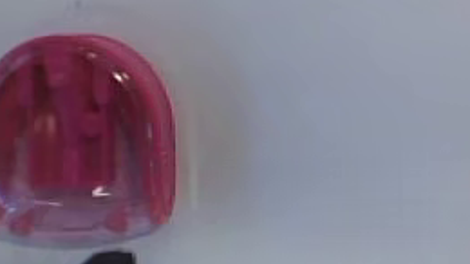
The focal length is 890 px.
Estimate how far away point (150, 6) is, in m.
0.183
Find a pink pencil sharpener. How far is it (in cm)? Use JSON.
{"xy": [73, 125], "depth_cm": 17.1}
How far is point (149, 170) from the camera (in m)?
0.170
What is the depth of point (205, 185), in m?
0.185
